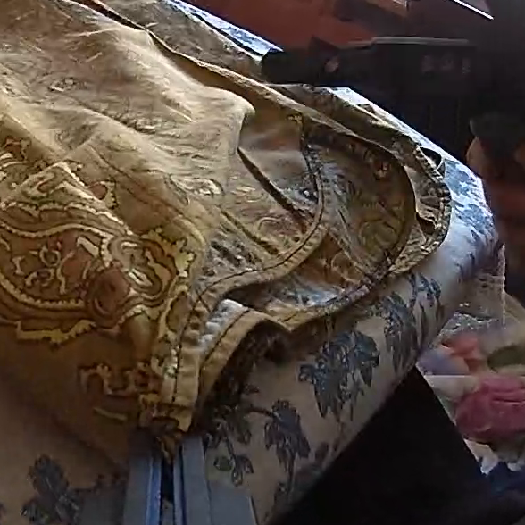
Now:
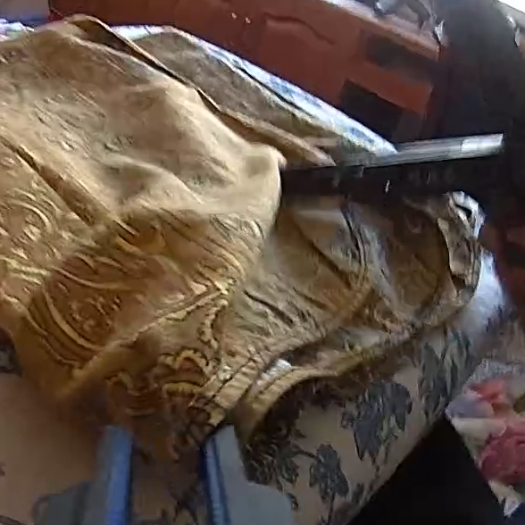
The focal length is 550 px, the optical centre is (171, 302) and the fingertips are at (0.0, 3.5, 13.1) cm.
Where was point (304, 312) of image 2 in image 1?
[253, 254]
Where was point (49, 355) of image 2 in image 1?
out of view
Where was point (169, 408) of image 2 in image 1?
[115, 366]
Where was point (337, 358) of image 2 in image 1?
[291, 311]
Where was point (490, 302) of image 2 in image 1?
[462, 250]
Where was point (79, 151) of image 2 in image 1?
[19, 95]
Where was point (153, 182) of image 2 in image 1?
[98, 123]
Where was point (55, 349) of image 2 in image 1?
out of view
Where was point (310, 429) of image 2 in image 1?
[264, 384]
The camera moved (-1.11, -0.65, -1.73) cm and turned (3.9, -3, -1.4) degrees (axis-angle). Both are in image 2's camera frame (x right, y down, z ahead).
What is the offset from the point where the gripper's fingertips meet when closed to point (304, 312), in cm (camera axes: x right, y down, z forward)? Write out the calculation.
Same point in image 1: (253, 254)
Lens distortion: too large to triangulate
Depth by eye: about 22.1 cm
Right of the camera = (x - centre x) * depth / focal length = (304 - 171) * 22.1 / 550 = 5.3 cm
Down from the camera = (y - centre y) * depth / focal length = (312 - 302) * 22.1 / 550 = 0.4 cm
From the fingertips = (right, down, depth) - fingertips = (5.3, 0.4, 22.1) - (0.0, 3.5, 13.1) = (5.3, -3.1, 9.0) cm
Would closing now pinch that exact spot? no
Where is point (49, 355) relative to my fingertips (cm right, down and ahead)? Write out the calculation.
Same point in image 1: out of view, so can't triangulate
Depth by eye: about 17.8 cm
Right of the camera = (x - centre x) * depth / focal length = (49 - 171) * 17.8 / 550 = -3.9 cm
Down from the camera = (y - centre y) * depth / focal length = (355 - 302) * 17.8 / 550 = 1.7 cm
From the fingertips = (right, down, depth) - fingertips = (-3.9, 1.7, 17.8) - (0.0, 3.5, 13.1) = (-3.9, -1.8, 4.7) cm
Would closing now pinch that exact spot? no
